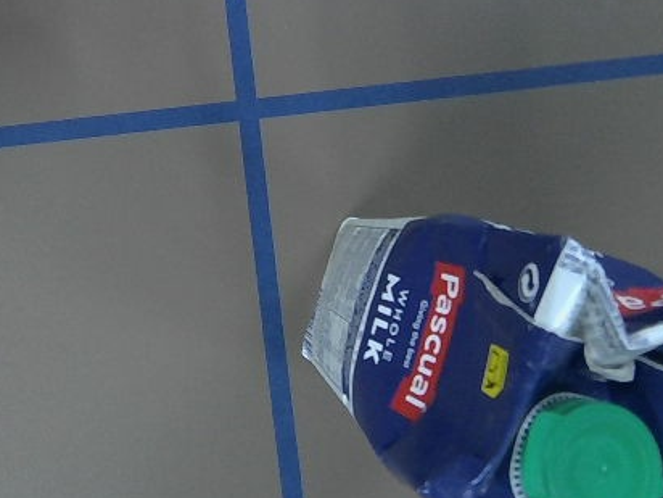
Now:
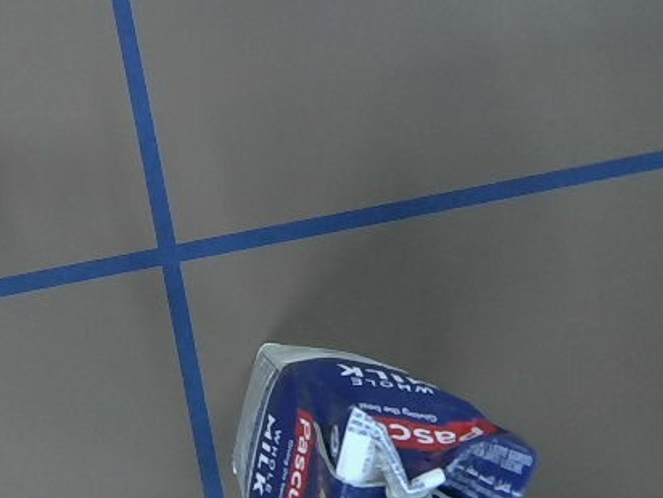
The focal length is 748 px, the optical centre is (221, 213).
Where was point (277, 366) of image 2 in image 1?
[391, 227]
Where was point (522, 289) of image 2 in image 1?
[642, 180]
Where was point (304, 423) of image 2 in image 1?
[450, 278]
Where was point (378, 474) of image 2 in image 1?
[578, 328]
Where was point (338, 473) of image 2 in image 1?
[538, 319]
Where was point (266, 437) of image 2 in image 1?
[384, 299]
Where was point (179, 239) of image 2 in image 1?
[260, 92]
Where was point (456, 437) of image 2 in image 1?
[645, 303]
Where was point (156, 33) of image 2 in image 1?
out of view
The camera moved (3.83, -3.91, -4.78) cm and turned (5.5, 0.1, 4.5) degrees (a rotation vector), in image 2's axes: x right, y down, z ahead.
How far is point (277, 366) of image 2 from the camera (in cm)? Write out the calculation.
Match in image 1: (391, 227)
Lens distortion: small
Without the rotation = (391, 227) rotated by (-5.5, -0.1, -4.5) degrees = (394, 286)
Parallax in x = 394 - 277 = 117 px
Pixels from centre = 394 - 221 = 173 px
Depth = (focal length * move right - pixels from centre * move ahead) / parallax = (748 * 3.83 - 173 * (-4.78)) / 117 = (2864.84 - (-826.94)) / 117 = 3691.78 / 117 = 31.6 cm
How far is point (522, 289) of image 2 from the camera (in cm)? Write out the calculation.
Match in image 1: (642, 180)
Lens distortion: small
Without the rotation = (642, 180) rotated by (-5.5, -0.1, -4.5) degrees = (638, 219)
Parallax in x = 638 - 522 = 116 px
Pixels from centre = 638 - 221 = 417 px
Depth = (focal length * move right - pixels from centre * move ahead) / parallax = (748 * 3.83 - 417 * (-4.78)) / 116 = (2864.84 - (-1993.26)) / 116 = 4858.1 / 116 = 41.9 cm
